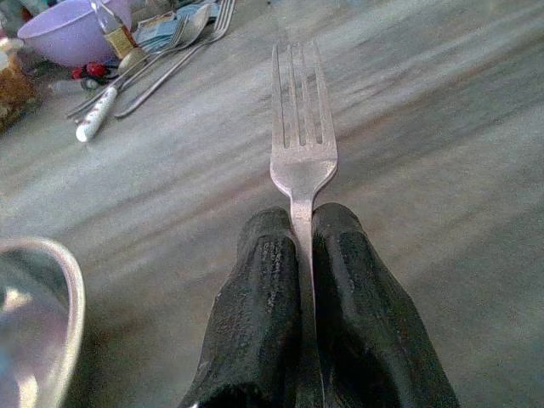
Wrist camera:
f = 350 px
### Estimate depth: the fork @ (300, 127).
Options: 31.7 centimetres | 14.5 centimetres
14.5 centimetres

### From the spot at (473, 172), how far is the fork @ (300, 127)?
Options: 2.1 centimetres | 1.2 centimetres | 6.7 centimetres | 3.8 centimetres
6.7 centimetres

### Quick one: depth of the spot at (81, 76)?
Options: 34.2 centimetres | 8.7 centimetres | 67.8 centimetres | 17.3 centimetres
34.2 centimetres

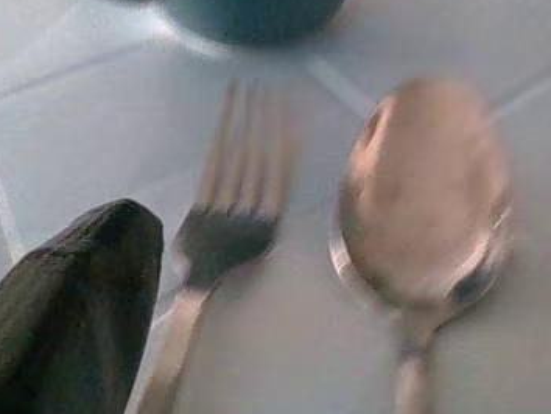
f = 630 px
### Estimate depth: the spoon @ (422, 203).
Options: 13.7 centimetres | 26.3 centimetres | 50.2 centimetres
13.7 centimetres

### From the spoon @ (422, 203), how far is the spot at (187, 47)?
Options: 10.7 centimetres | 5.8 centimetres
10.7 centimetres

### Quick one: depth of the spot at (187, 47)?
Options: 5.8 centimetres | 8.8 centimetres | 20.8 centimetres | 13.6 centimetres
20.8 centimetres

